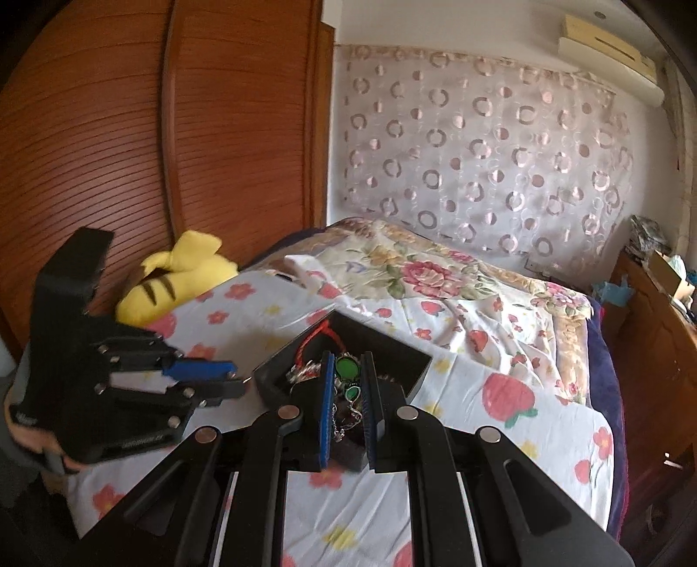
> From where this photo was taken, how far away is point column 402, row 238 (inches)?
roughly 51.5 in
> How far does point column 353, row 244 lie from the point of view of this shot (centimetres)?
roughly 119.1 cm
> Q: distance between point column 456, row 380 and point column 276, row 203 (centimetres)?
roughly 107.7 cm
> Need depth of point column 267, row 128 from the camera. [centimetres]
roughly 90.7 cm
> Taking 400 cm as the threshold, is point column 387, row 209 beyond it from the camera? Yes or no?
no
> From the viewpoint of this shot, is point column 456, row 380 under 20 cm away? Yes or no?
no
